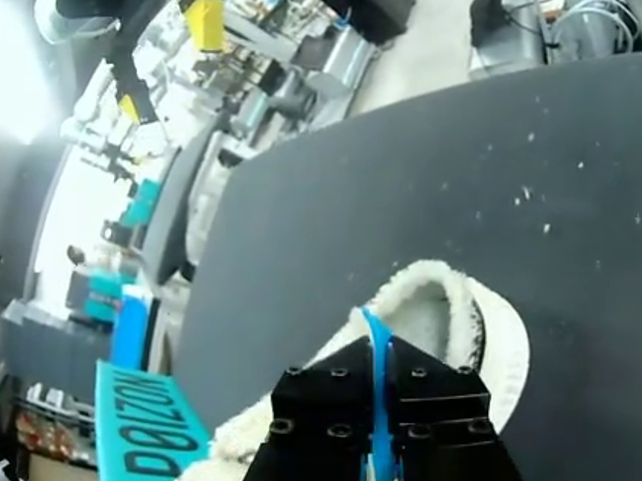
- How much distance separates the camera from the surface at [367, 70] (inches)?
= 72.7
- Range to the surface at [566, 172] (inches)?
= 5.2
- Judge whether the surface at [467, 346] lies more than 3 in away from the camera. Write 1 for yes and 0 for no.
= 1
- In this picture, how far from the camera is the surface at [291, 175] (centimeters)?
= 38.9
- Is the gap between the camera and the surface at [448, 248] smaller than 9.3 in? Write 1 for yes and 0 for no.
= 1
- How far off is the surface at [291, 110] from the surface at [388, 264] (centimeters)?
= 214.6
